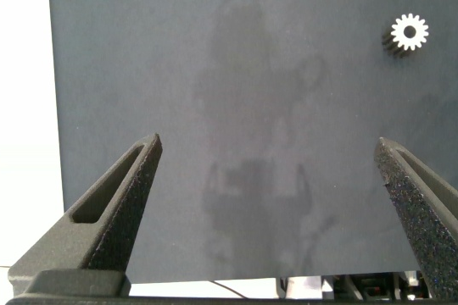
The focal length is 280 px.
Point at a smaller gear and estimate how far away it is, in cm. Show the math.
Location: (404, 38)
Opposite edges: (393, 25), (419, 47)
Size in the image = sqrt((419 - 393)^2 + (47 - 25)^2) = 34 px
Real size ≈ 4.0 cm
Depth = focal length * real size / size in the image = 280 * 4.0 / 34 = 32.9 cm
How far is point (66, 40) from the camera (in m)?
0.354
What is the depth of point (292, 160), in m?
0.346
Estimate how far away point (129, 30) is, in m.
0.351
